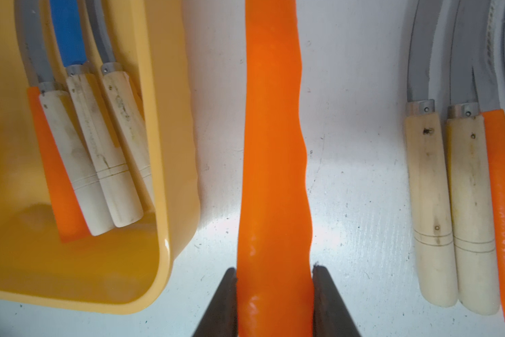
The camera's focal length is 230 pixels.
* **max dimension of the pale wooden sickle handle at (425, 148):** 11.9 centimeters
